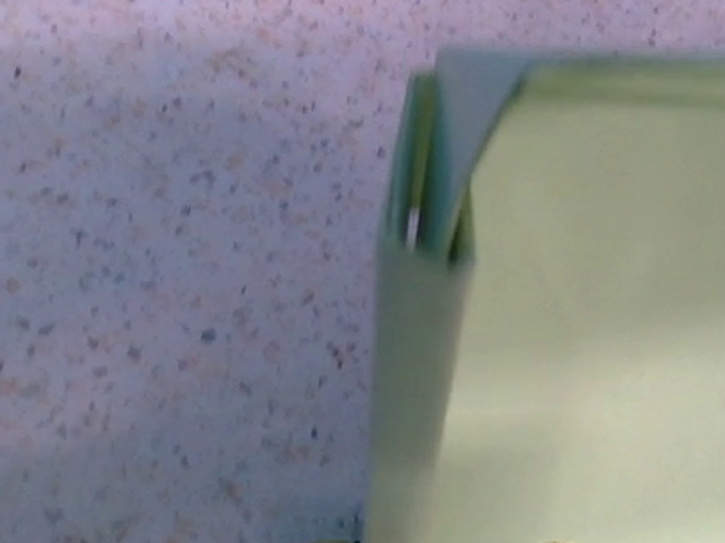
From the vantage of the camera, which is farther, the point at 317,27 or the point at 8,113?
the point at 317,27

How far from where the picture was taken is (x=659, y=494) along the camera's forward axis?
0.375 feet

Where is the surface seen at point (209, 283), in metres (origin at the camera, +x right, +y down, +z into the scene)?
(-0.034, 0.003, 0.162)

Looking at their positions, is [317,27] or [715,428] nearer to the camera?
[715,428]

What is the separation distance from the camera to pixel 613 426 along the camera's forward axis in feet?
0.346

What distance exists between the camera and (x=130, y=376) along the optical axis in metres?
0.146

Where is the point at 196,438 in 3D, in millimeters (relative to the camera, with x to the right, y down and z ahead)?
(-33, 34, 142)

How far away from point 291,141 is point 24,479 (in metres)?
0.103

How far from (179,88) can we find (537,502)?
0.141 metres

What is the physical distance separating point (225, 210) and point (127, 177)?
2.4cm

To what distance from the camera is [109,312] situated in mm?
153

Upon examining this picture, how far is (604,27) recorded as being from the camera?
25.2 cm

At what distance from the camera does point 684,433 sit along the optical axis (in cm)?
10.8

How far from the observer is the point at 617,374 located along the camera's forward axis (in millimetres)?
101

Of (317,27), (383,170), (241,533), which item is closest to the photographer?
(241,533)

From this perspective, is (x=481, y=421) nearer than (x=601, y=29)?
Yes

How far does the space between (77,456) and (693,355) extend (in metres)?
0.113

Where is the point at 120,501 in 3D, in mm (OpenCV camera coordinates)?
(-45, 43, 132)

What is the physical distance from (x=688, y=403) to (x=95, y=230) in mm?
130

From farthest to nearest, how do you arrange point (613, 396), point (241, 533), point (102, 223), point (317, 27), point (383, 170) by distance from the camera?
point (317, 27) → point (383, 170) → point (102, 223) → point (241, 533) → point (613, 396)

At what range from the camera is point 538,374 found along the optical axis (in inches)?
3.91

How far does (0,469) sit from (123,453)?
0.021 m

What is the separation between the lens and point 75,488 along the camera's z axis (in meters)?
0.132
